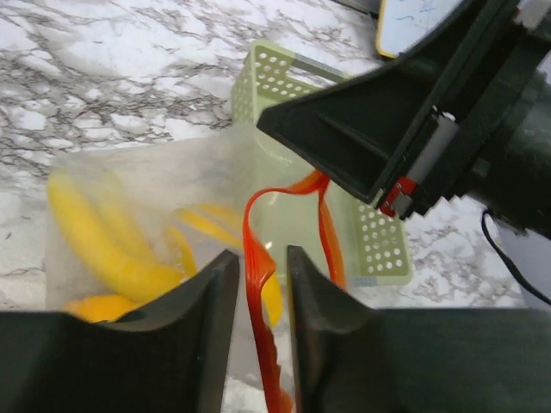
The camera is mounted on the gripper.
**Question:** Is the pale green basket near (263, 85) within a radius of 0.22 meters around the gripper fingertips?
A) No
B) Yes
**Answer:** A)

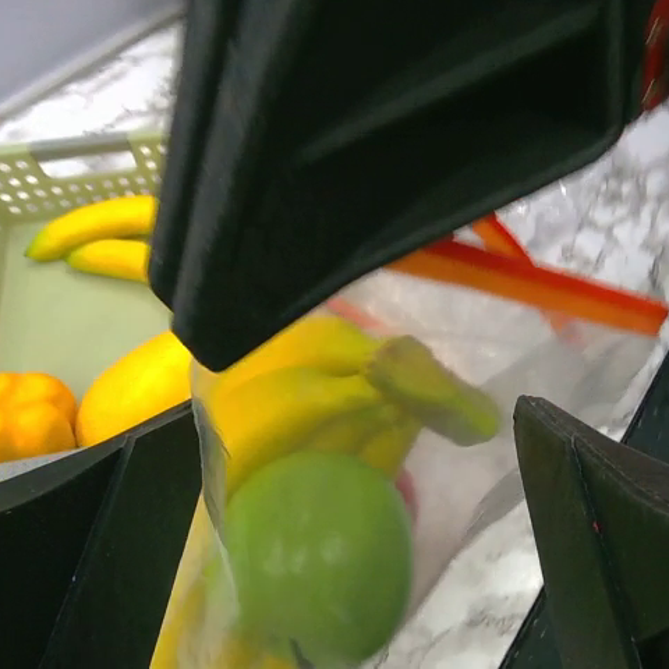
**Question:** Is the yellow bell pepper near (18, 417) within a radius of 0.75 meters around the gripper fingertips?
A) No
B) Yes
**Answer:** B)

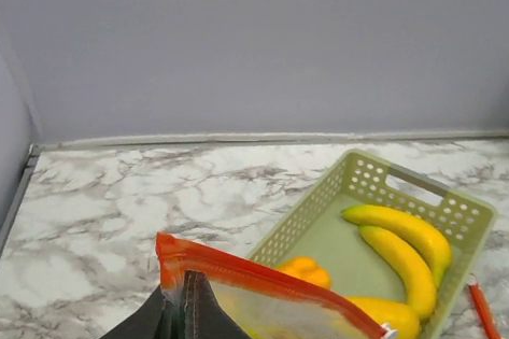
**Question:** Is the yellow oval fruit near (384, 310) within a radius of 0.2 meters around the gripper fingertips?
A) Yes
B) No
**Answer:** B)

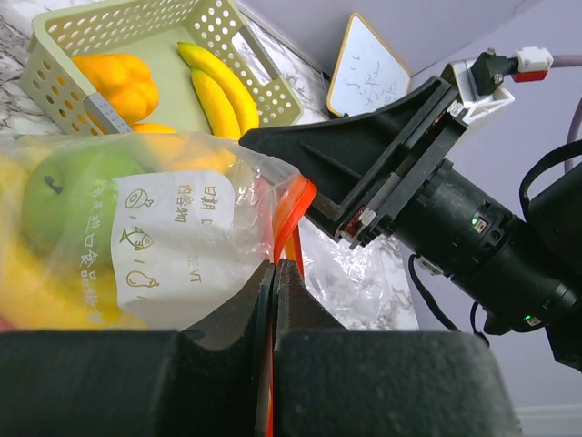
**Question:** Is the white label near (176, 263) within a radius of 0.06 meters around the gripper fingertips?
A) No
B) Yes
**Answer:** B)

